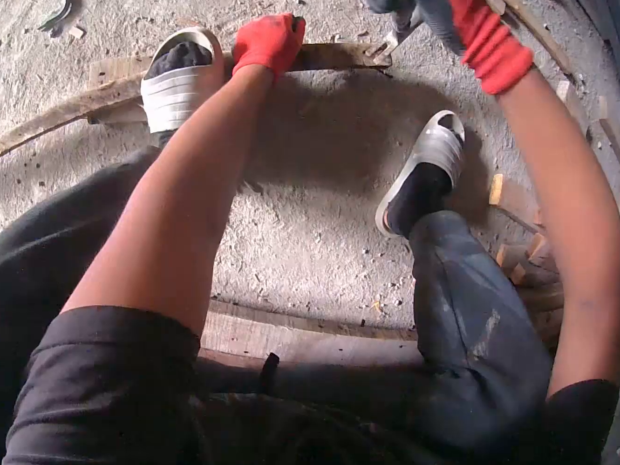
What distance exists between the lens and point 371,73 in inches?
18.98

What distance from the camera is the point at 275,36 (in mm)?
328

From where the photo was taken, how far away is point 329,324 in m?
0.599

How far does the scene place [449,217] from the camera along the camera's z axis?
0.396 meters

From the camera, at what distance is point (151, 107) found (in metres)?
0.343

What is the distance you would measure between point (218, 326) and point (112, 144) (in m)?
0.417

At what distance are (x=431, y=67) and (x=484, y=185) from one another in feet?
1.010

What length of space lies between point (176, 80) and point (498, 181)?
2.323 feet

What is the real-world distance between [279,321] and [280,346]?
2.18 inches

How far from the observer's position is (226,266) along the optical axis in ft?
1.837

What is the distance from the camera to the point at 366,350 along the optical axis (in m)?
0.587

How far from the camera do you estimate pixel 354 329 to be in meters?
0.605

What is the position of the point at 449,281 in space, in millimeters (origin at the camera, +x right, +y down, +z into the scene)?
(163, 57, 301)

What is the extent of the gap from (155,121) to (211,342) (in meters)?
0.431

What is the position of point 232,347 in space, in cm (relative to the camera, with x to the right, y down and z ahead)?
(-15.6, 24.0, 54.3)

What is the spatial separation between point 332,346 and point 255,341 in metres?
0.161

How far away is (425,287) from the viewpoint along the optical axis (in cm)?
34.1

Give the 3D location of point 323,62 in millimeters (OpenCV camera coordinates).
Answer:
(25, -265, 392)
